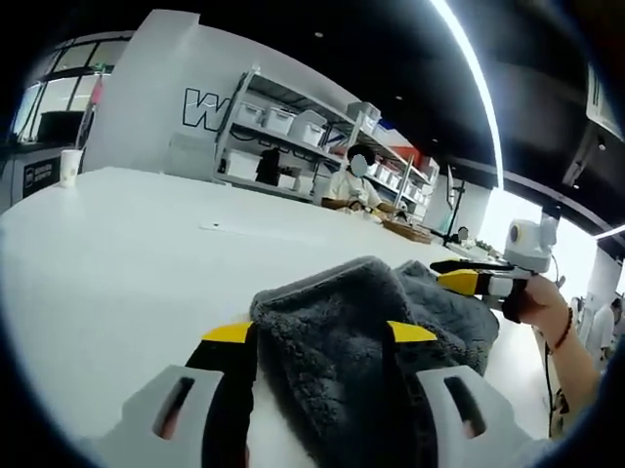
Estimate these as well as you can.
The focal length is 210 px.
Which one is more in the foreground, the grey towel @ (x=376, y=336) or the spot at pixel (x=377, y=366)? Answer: The spot at pixel (x=377, y=366).
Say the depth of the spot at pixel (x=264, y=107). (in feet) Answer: 7.0 feet.
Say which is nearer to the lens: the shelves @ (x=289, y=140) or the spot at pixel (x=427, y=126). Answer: The shelves @ (x=289, y=140).
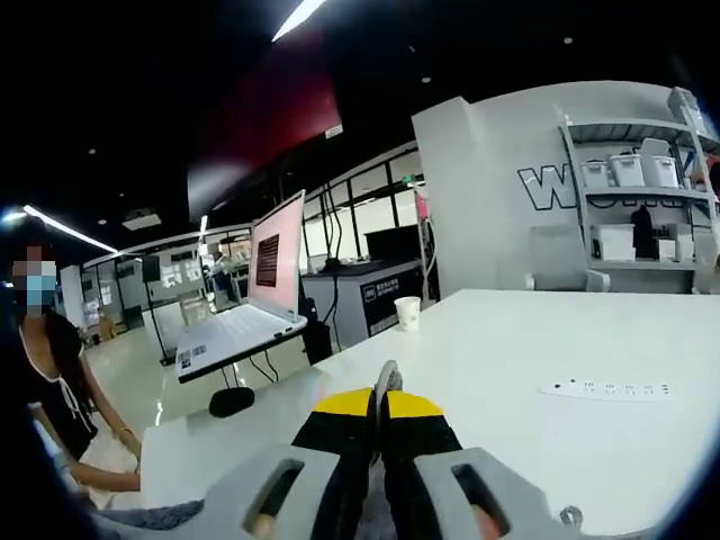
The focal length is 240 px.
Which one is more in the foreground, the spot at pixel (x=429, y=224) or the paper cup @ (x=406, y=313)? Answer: The paper cup @ (x=406, y=313).
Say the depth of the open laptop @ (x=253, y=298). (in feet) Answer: 2.0 feet.
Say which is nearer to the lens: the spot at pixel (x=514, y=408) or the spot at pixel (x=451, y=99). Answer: The spot at pixel (x=514, y=408).
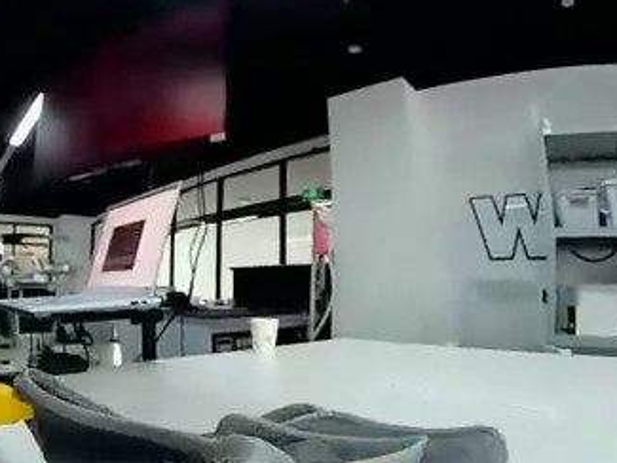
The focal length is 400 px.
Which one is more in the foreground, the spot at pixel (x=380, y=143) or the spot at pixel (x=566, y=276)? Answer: The spot at pixel (x=566, y=276).
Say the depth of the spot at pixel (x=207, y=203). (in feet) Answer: 16.4 feet.
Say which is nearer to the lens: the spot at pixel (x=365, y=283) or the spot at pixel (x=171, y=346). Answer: The spot at pixel (x=171, y=346).
